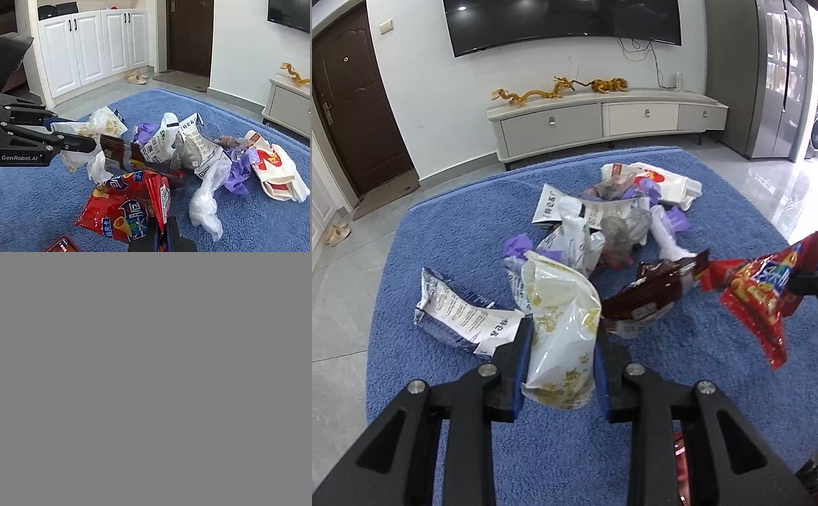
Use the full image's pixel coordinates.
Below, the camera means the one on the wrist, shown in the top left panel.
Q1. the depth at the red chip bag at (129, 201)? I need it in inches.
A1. 4.9 in

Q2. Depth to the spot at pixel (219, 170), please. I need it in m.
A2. 0.235 m

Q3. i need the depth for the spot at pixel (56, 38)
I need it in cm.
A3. 159.5 cm

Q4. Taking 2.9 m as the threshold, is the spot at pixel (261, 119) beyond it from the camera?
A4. no

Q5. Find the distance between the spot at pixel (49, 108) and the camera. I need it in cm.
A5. 178.0 cm

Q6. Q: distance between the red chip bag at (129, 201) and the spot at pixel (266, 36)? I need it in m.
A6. 1.587 m

